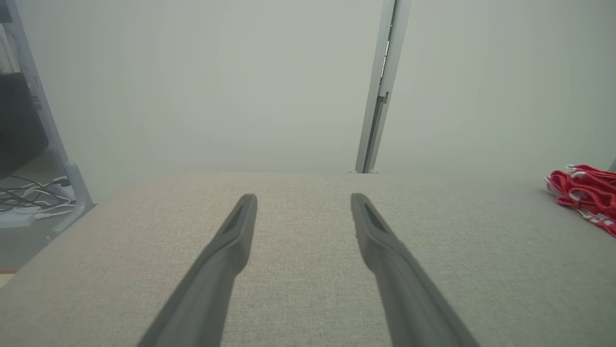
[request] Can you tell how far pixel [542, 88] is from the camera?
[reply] About 69.9 cm.
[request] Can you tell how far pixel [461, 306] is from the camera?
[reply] About 22.1 cm.
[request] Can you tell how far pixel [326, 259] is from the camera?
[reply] About 26.3 cm.
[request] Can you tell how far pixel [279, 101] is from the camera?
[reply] About 69.7 cm.
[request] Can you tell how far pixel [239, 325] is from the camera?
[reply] About 19.6 cm.
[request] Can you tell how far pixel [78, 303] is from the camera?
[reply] About 20.6 cm.
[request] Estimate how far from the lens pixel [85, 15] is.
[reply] Close to 54.0 cm.
